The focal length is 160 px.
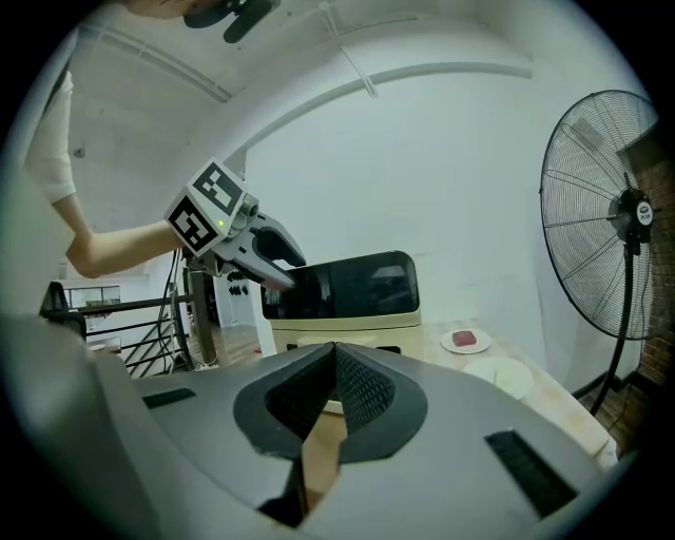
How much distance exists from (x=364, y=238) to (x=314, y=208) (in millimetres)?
304

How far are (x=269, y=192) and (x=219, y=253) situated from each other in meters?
0.921

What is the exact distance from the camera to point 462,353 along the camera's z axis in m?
0.321

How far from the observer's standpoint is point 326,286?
0.719ft

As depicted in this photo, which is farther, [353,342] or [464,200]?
[464,200]

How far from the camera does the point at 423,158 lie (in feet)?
1.865

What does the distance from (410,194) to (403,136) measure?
31.1cm

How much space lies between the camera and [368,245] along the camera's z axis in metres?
0.674

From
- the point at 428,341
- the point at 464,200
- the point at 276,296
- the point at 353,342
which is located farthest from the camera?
the point at 464,200

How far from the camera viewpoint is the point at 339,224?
28.52 inches

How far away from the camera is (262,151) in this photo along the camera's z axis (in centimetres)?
94.8

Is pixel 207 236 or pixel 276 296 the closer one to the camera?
pixel 207 236

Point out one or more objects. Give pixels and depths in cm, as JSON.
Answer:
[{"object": "door", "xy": [344, 283], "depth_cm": 20.9}]

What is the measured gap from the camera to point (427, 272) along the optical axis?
583 millimetres

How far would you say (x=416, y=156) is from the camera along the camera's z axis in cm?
58.0

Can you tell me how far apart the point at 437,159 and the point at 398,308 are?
0.725m

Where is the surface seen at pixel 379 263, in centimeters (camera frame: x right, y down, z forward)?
(5.2, -0.5, 19.4)

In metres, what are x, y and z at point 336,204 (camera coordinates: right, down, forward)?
(-0.003, -0.299, 0.726)
